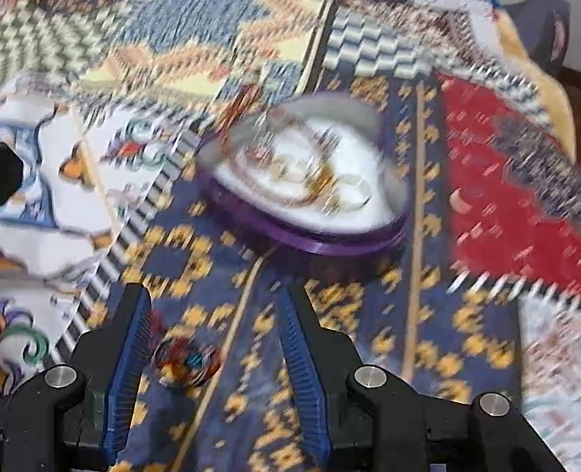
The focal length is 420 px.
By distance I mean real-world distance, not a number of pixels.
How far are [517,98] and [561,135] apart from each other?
0.09 metres

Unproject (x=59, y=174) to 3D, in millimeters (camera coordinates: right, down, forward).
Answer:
(-135, -35, 220)

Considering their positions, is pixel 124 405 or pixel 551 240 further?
pixel 551 240

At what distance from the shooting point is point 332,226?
6.69 inches

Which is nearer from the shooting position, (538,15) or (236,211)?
(236,211)

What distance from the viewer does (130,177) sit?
0.739 ft

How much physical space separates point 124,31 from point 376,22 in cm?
22.4

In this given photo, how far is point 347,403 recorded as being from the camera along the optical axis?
0.08 metres

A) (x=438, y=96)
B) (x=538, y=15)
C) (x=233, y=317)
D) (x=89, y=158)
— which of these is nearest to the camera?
(x=233, y=317)

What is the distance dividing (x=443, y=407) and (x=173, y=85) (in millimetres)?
263

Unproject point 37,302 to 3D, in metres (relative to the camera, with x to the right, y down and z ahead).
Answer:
(-0.111, 0.033, 0.164)

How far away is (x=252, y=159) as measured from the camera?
0.20 meters

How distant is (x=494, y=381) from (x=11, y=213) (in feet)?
0.78

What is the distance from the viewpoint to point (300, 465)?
0.446ft

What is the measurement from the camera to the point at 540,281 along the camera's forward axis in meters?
0.18

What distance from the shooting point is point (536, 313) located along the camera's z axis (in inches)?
6.73

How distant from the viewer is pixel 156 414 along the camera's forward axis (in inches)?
5.71

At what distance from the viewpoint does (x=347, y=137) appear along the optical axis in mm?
217

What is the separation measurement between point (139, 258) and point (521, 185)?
21.6cm

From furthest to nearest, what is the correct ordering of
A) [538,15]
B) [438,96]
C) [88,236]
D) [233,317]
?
[538,15], [438,96], [88,236], [233,317]

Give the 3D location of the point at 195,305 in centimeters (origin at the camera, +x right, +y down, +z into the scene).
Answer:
(-4.0, 3.0, 17.7)

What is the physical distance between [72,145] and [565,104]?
21.03 inches

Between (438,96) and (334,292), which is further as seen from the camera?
(438,96)
